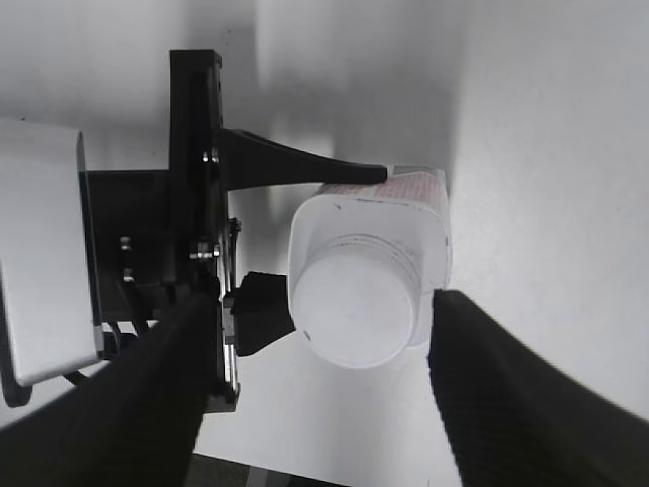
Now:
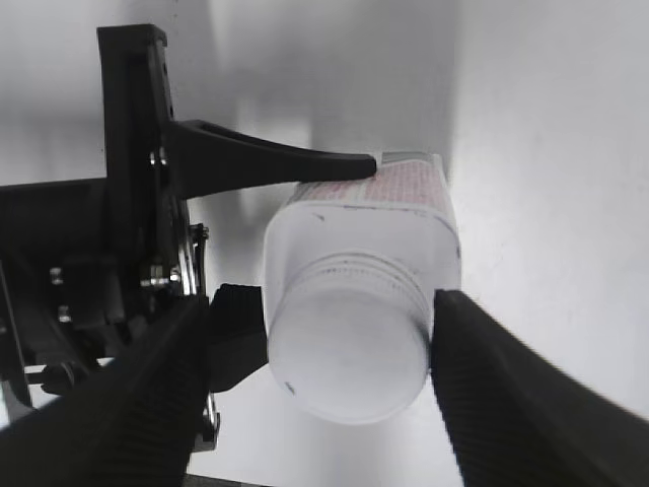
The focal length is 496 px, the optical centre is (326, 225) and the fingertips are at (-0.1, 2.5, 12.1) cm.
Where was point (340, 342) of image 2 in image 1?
[348, 298]
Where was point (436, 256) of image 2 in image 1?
[428, 242]
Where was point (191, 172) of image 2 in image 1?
[237, 165]
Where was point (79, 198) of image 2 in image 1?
[146, 184]
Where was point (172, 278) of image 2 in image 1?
[215, 253]
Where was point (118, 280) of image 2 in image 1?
[173, 250]
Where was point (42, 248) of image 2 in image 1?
[115, 220]
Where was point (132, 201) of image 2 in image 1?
[188, 188]
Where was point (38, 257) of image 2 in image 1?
[111, 227]
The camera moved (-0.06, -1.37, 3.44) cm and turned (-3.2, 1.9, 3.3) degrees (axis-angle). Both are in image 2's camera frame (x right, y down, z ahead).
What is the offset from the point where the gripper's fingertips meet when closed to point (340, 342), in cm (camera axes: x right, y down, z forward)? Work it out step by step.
In image 1: (348, 298)
Lens distortion: small
Without the rotation = (348, 298) rotated by (3.2, -1.9, -3.3) degrees = (335, 269)
Disparity in y = 269 − 342 = -73 px
Pixels from centre = 269 − 225 = 44 px
Depth = (focal length × move down − pixels from centre × move ahead) ÷ disparity = (496 × (-1.37) − 44 × 3.44) ÷ (-73) = (-679.52 − 151.36) ÷ (-73) = -830.88 ÷ (-73) = 11.4 cm
Right of the camera = (x − centre x) × depth ÷ focal length = (340 − 326) × 11.4 ÷ 496 = 0.3 cm
Down from the camera = (y − centre y) × depth ÷ focal length = (342 − 225) × 11.4 ÷ 496 = 2.7 cm
From the fingertips = (right, down, depth) − fingertips = (0.3, 2.7, 11.4) − (-0.1, 2.5, 12.1) = (0.4, 0.2, -0.7) cm
If I closed now, would that point be between the fingertips? yes
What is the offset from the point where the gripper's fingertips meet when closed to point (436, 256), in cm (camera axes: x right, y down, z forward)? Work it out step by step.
In image 1: (428, 242)
Lens distortion: small
Without the rotation = (428, 242) rotated by (3.2, -1.9, -3.3) degrees = (411, 209)
Disparity in y = 209 − 256 = -47 px
Pixels from centre = 209 − 225 = -16 px
Depth = (focal length × move down − pixels from centre × move ahead) ÷ disparity = (496 × (-1.37) − (-16) × 3.44) ÷ (-47) = (-679.52 − (-55.04)) ÷ (-47) = -624.48 ÷ (-47) = 13.3 cm
Right of the camera = (x − centre x) × depth ÷ focal length = (436 − 326) × 13.3 ÷ 496 = 2.9 cm
Down from the camera = (y − centre y) × depth ÷ focal length = (256 − 225) × 13.3 ÷ 496 = 0.8 cm
From the fingertips = (right, down, depth) − fingertips = (2.9, 0.8, 13.3) − (-0.1, 2.5, 12.1) = (3.0, -1.7, 1.2) cm
If I closed now, would that point be between the fingertips? no
